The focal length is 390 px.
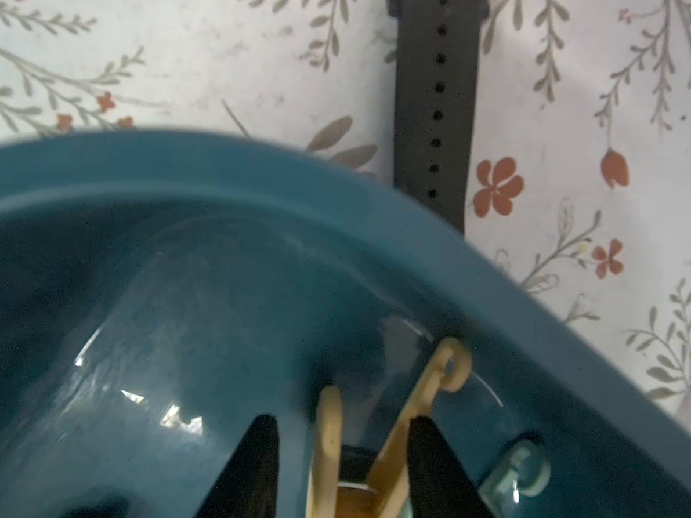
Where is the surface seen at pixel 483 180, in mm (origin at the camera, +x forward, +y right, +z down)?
(109, 39, -21)

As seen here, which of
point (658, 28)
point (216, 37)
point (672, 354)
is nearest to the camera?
point (216, 37)

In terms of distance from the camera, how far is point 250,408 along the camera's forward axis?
109 mm

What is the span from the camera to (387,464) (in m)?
0.112

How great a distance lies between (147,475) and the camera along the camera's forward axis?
4.25 inches

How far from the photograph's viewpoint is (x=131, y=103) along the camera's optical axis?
0.090 meters

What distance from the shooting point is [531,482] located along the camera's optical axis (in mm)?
117

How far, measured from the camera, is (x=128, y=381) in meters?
0.100

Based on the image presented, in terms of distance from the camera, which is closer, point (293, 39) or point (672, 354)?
point (293, 39)

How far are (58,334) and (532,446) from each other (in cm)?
12.6

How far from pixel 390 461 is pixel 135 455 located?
0.220ft

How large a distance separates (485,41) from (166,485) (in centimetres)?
14.1

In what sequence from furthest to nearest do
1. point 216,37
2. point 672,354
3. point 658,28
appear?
point 672,354 > point 658,28 > point 216,37

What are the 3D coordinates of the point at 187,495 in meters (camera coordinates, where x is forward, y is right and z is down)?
(0.112, -0.043, 0.059)

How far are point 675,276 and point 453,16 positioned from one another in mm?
110

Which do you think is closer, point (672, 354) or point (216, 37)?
point (216, 37)

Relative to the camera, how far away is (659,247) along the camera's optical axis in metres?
0.126

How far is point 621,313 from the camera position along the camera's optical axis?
12.9cm

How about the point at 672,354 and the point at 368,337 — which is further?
the point at 672,354

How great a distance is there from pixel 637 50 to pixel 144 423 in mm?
169

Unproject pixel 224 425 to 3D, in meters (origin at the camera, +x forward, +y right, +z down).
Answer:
(0.109, -0.032, 0.041)

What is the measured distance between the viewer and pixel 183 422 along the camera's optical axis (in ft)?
0.348

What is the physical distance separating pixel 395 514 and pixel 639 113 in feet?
0.421
